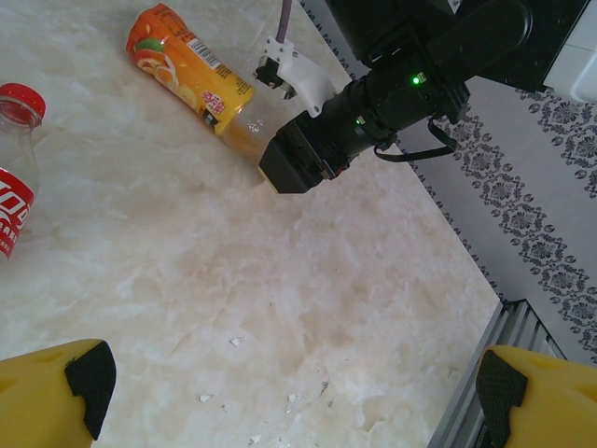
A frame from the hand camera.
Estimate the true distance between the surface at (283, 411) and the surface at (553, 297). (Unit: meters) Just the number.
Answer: 0.548
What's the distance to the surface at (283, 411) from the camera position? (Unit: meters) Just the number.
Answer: 0.318
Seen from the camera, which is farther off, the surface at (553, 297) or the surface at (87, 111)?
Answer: surface at (553, 297)
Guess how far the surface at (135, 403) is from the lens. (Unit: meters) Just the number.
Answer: 0.259
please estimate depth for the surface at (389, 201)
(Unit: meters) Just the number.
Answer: 0.542
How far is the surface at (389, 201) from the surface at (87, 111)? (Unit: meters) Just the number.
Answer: 0.398
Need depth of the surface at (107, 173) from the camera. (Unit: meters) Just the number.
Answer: 0.319
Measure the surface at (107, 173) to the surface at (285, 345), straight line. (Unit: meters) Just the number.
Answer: 0.224
